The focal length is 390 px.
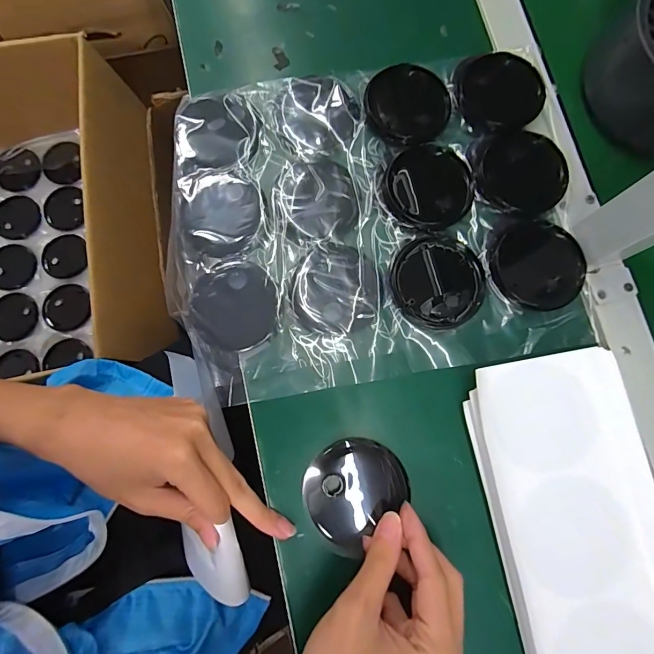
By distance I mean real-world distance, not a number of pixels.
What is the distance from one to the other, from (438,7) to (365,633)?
20.93 inches

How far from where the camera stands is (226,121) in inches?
13.72

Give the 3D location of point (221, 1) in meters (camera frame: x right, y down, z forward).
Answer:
(-0.104, -0.322, 0.385)

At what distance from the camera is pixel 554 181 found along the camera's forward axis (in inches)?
13.20

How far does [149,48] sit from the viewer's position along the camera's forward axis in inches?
32.40

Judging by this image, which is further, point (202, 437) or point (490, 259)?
point (490, 259)

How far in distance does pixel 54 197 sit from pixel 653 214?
31.62 inches

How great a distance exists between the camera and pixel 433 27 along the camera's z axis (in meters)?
0.39

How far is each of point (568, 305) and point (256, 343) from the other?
25.9 centimetres

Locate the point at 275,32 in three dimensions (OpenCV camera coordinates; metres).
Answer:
(-0.050, -0.287, 0.379)

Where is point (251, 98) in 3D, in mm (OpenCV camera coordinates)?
(-68, -206, 351)

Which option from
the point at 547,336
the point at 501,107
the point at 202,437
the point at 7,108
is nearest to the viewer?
the point at 202,437

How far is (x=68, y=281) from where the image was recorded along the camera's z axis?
2.097ft

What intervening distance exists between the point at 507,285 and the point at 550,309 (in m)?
0.04

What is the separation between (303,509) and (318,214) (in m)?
0.24

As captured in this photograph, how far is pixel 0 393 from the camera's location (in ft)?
0.96

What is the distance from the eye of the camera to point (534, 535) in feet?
0.94

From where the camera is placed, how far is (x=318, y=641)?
23.3 centimetres

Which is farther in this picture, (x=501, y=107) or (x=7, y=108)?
(x=7, y=108)

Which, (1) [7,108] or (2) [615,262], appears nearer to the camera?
(2) [615,262]

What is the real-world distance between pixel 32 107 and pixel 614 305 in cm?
83.0

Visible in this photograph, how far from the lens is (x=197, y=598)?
0.39m

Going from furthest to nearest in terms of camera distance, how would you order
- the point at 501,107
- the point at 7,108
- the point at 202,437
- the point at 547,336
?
the point at 7,108 → the point at 501,107 → the point at 547,336 → the point at 202,437
